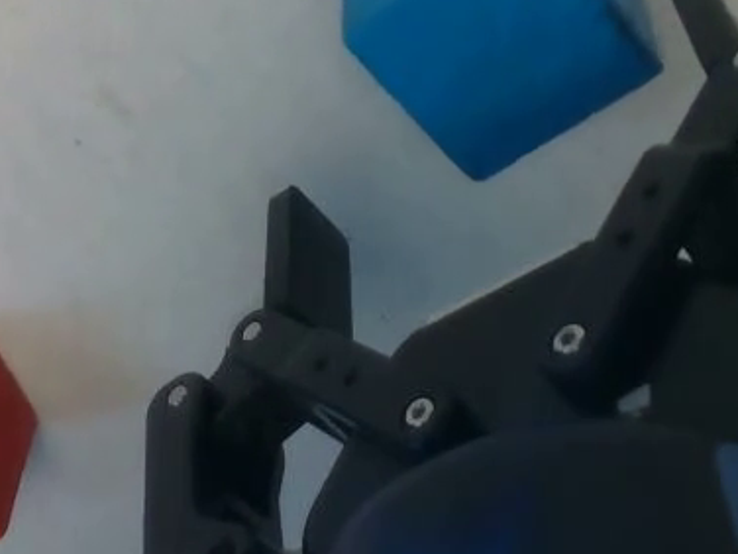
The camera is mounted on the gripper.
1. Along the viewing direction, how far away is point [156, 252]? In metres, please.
Looks like 0.350 m.
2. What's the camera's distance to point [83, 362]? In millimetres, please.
381 mm.
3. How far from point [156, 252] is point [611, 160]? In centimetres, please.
13.4 cm or so.
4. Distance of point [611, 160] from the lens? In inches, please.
It's 13.1 in away.
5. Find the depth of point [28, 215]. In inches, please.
The camera is 13.4 in from point [28, 215].
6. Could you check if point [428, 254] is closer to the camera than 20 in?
Yes
